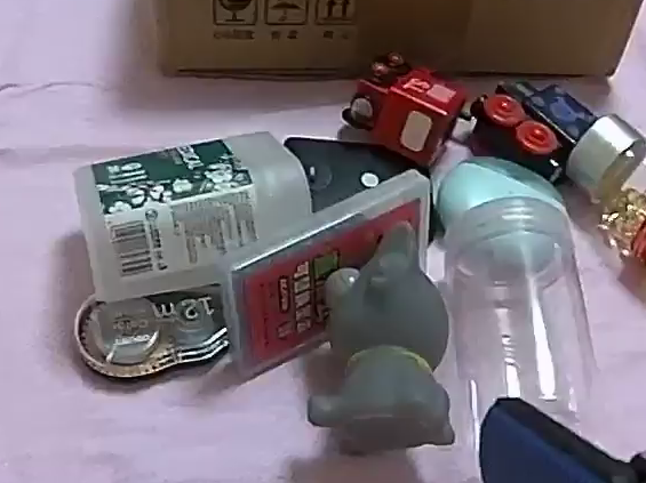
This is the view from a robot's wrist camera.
What is the true length of the white bottle near (166,220), not its size in pixels, in millimetres? Roughly is fine. Use a full sentence.
The longest side of the white bottle near (166,220) is approximately 82mm.
For this image, determine the depth of the white bottle near (166,220). Measure in millimetres. Roughly is fine. Use a full sentence.
From the lens, the white bottle near (166,220) is about 300mm away.
